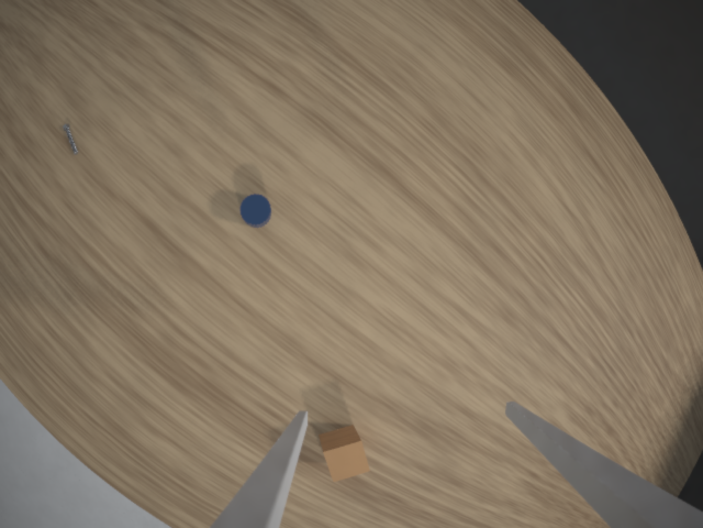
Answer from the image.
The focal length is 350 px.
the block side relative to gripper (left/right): Left
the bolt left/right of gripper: Left
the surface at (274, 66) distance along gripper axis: 11.0 cm
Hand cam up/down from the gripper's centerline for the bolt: Up
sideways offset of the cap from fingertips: Left 9.2 cm
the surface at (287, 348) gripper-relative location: Left 7.5 cm; up 0.4 cm; forward 10.8 cm
